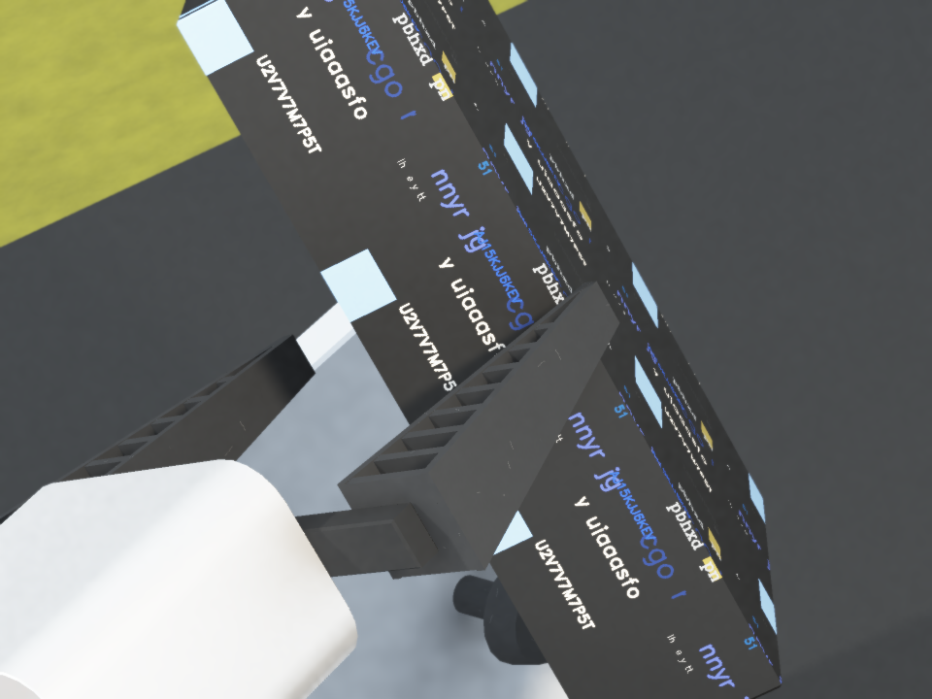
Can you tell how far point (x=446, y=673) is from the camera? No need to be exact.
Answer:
96 cm
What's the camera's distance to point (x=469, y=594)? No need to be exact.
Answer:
95 cm
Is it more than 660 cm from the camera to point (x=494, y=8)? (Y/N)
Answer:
N
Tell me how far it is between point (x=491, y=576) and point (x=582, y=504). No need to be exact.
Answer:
24 cm
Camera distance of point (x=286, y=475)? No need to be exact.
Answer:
91 cm
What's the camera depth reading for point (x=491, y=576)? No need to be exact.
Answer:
97 cm
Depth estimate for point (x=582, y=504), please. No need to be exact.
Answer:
73 cm
